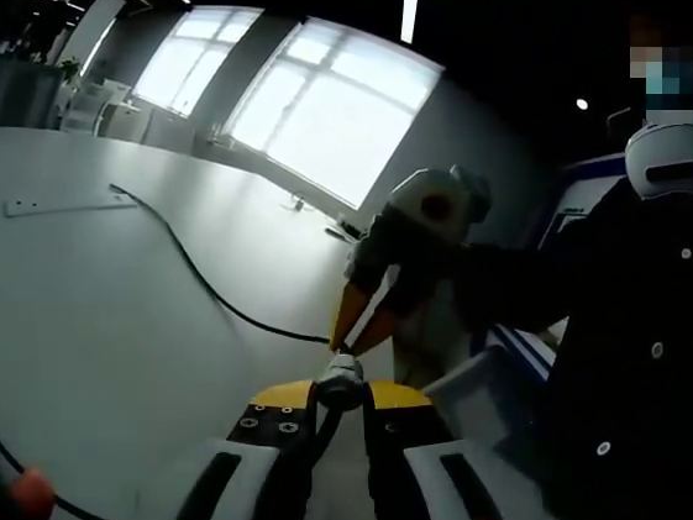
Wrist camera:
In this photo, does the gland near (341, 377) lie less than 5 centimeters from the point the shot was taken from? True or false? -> false
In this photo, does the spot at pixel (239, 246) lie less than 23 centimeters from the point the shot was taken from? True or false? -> false
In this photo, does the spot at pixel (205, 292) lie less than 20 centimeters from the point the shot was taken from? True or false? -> false
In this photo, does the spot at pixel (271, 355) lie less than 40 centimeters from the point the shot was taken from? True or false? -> true
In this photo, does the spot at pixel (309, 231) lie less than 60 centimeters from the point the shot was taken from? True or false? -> false
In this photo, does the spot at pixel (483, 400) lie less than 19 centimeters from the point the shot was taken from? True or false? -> false
